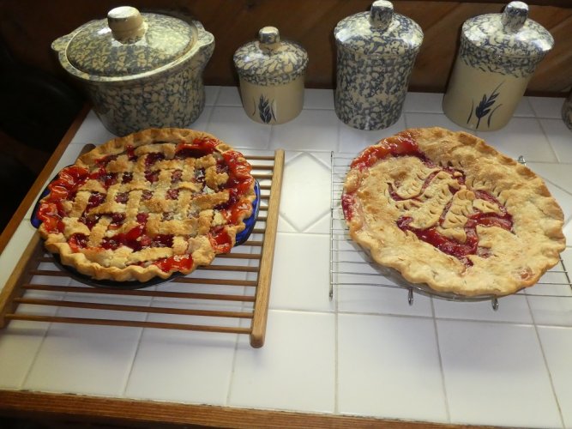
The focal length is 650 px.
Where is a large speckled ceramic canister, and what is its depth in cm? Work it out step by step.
Position in the image: (139, 68)
Endpoints: (51, 45), (202, 83)
Size in pixels = sqrt((202 - 51)^2 + (83 - 45)^2) = 156 px
Physical size ≈ 21.8 cm
Distance from the camera = focal length * physical size / size in pixels = 650 * 21.8 / 156 = 90.8 cm
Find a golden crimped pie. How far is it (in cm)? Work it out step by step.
Position in the image: (453, 214)
Endpoints: (346, 176), (561, 250)
Size in pixels = sqrt((561 - 346)^2 + (250 - 176)^2) = 227 px
Physical size ≈ 28.8 cm
Distance from the camera = focal length * physical size / size in pixels = 650 * 28.8 / 227 = 82.5 cm
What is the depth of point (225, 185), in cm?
87.3
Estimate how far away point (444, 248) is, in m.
0.79
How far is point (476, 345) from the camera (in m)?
0.76
